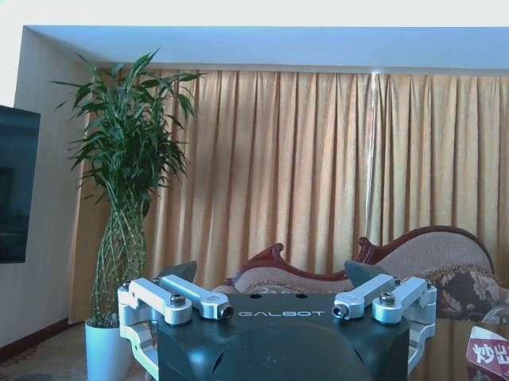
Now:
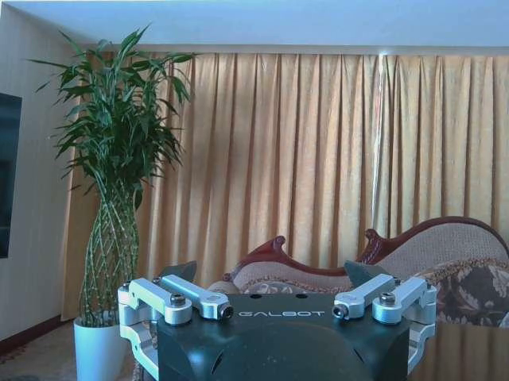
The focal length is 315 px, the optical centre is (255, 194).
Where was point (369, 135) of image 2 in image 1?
[362, 148]
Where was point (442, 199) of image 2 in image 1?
[431, 209]
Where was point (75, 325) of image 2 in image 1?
[87, 325]
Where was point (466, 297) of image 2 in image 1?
[449, 300]
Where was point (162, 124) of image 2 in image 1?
[169, 138]
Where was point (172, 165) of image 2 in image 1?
[178, 176]
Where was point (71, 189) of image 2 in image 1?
[82, 198]
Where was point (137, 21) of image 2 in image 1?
[148, 43]
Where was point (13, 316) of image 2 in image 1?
[25, 318]
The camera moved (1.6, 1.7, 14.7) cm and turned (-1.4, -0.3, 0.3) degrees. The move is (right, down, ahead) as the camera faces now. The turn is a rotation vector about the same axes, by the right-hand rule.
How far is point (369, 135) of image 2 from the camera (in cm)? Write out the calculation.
In image 1: (362, 148)
Lens distortion: small
Without the rotation = (362, 148) rotated by (1.4, 0.3, -0.3) degrees = (364, 139)
Shift in x = 364 - 369 = -5 px, too small to triangulate
Depth by eye ≈ 248.6 cm
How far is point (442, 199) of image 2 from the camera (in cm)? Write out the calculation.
In image 1: (431, 209)
Lens distortion: small
Without the rotation = (431, 209) rotated by (1.4, 0.3, -0.3) degrees = (433, 200)
Shift in x = 433 - 442 = -9 px, too small to triangulate
Depth by eye ≈ 244.4 cm
